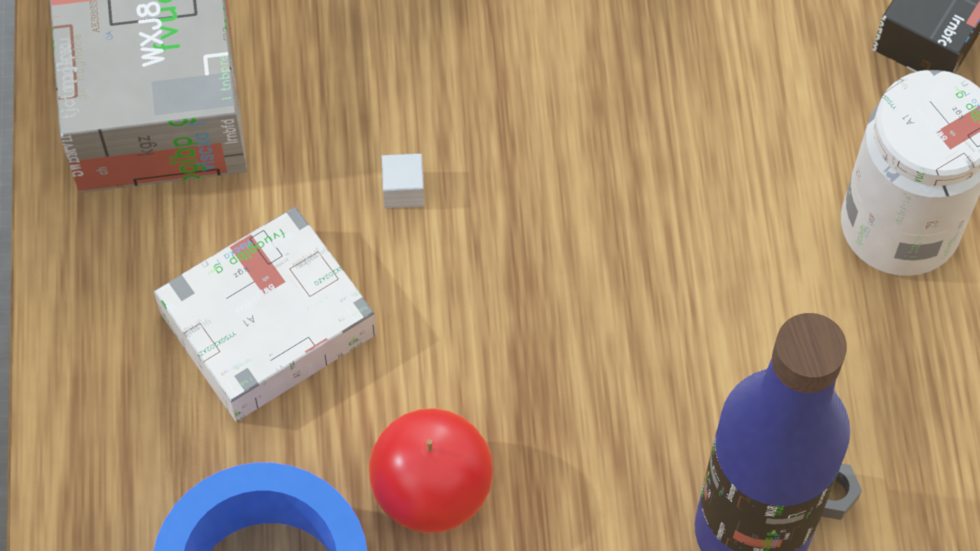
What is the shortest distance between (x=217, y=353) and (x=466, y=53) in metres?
0.239

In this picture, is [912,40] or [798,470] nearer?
[798,470]

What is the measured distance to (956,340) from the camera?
1229mm

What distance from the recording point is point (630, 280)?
1.243 m

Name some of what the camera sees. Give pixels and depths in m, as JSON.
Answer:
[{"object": "bottle", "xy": [778, 445], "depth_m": 1.026}, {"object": "jar", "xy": [916, 174], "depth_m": 1.147}]

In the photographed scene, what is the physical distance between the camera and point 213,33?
4.047 feet

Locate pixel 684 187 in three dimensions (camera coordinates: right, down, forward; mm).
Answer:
(107, -49, 1268)

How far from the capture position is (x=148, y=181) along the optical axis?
1.264m

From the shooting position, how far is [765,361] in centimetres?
122.3

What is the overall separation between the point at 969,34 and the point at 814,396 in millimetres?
359

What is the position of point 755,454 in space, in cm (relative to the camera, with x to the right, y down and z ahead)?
(12.0, 8.1, 103.7)

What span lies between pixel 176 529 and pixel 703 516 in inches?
10.27

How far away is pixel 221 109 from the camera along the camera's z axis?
1.213m

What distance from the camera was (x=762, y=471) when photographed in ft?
3.415

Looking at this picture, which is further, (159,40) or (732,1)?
(732,1)

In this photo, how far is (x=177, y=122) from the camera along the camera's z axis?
3.975 ft

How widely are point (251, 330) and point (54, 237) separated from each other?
0.135 m

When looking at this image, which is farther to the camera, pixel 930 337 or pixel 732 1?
pixel 732 1
